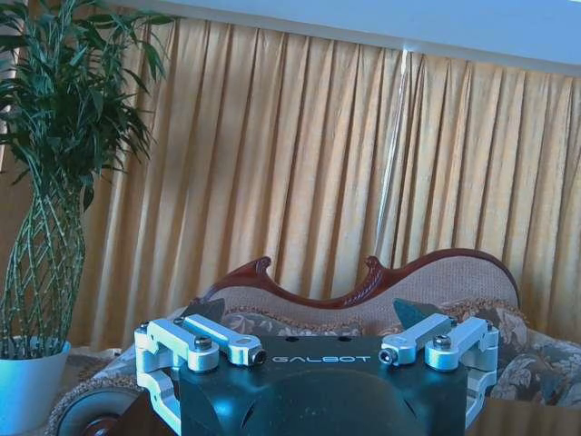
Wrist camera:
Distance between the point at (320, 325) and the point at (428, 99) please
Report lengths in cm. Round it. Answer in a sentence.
The straight-line distance between the point at (320, 325) and the point at (428, 99) is 174cm.
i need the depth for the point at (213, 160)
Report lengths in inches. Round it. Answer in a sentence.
The point at (213, 160) sits 94in from the camera.
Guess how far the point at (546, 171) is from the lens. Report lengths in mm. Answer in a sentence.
From the lens, the point at (546, 171) is about 2484mm away.
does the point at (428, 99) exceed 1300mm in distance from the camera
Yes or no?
yes
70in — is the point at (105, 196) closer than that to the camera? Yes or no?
no
